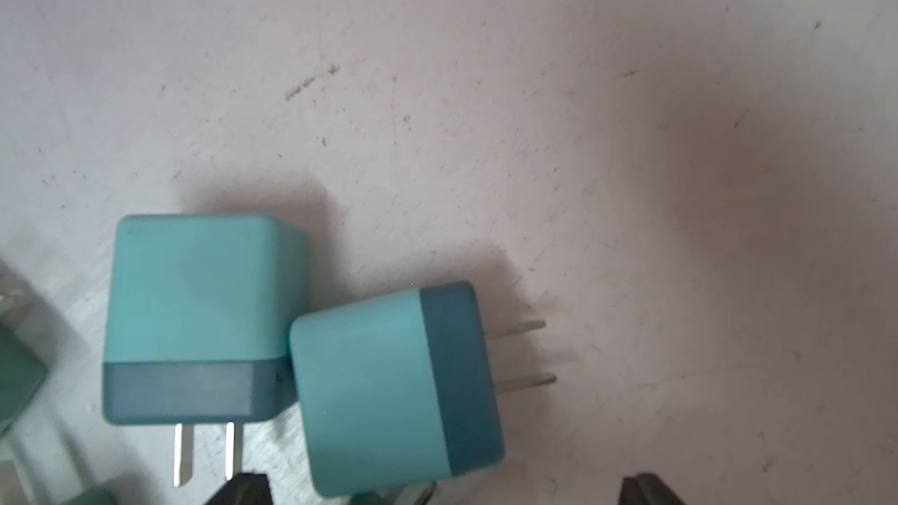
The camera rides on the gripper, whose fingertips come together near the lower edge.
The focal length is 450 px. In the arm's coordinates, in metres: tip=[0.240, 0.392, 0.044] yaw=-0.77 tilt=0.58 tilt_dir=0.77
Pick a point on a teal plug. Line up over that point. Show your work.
Teal plug: at (394, 386)
Where the gripper would land: (460, 492)
Offset right in the picture ≈ -0.015 m
Offset up in the picture ≈ 0.021 m
Picture right, in the arm's axes = (cos(yaw), sin(yaw)) = (cos(-0.77), sin(-0.77)) = (0.718, -0.696)
Picture up, in the arm's axes = (-sin(yaw), cos(yaw)) = (0.696, 0.718)
Move = offset right · picture right + offset up · picture up = -0.015 · (0.718, -0.696) + 0.021 · (0.696, 0.718) = (0.004, 0.026) m
Target = tip + move = (0.240, 0.392) + (0.004, 0.026) = (0.244, 0.418) m
Length of the move = √(0.004² + 0.026²) = 0.026 m
Lined up already (within 0.02 m)? 0.026 ≥ 0.02, so no
